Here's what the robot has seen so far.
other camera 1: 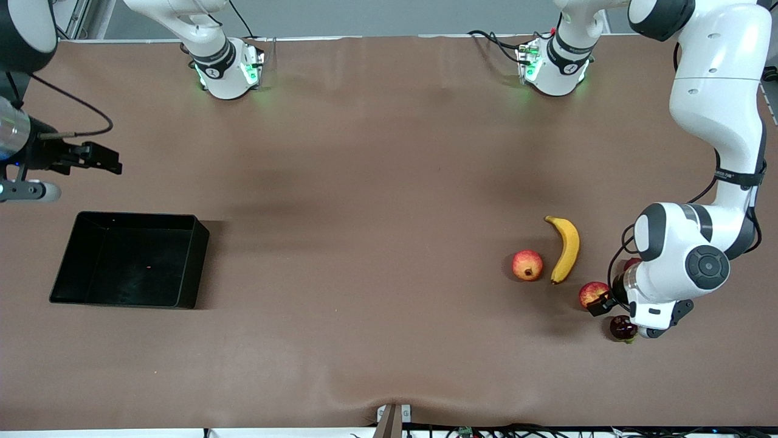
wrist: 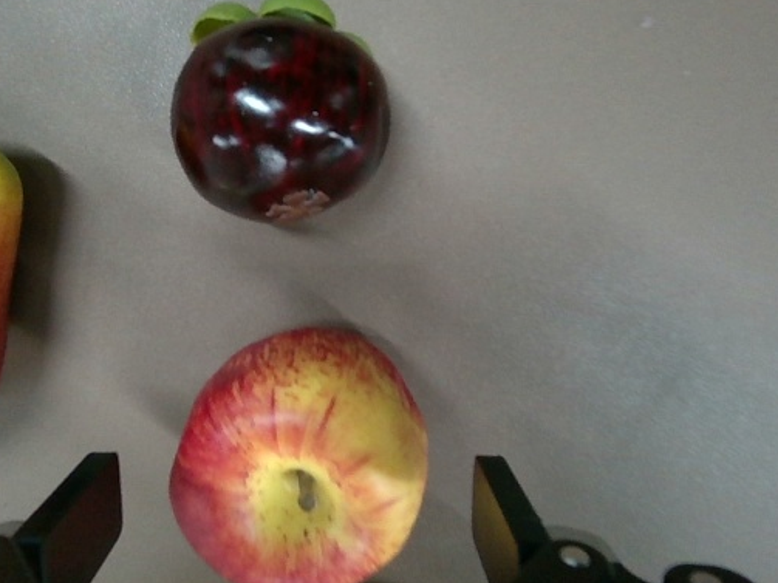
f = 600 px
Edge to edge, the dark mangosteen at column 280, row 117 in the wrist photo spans 0.06 m.
